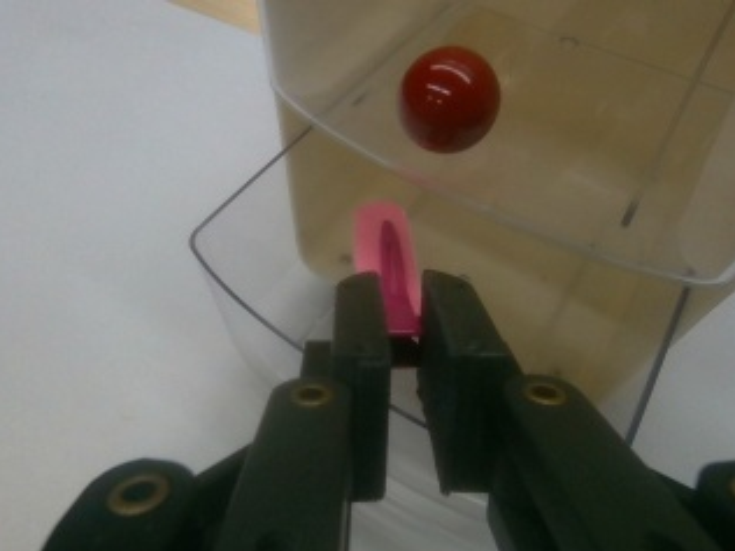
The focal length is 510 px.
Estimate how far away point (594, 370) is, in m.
0.190
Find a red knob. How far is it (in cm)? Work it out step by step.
Location: (450, 98)
Edges: (448, 47), (448, 152)
Size in pixels = 152 − 47 = 105 px
Physical size ≈ 1.7 cm
Distance from the camera = focal length × physical size / size in pixels = 510 × 1.7 / 105 = 8.3 cm
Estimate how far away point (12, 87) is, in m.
0.308
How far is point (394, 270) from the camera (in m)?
0.122
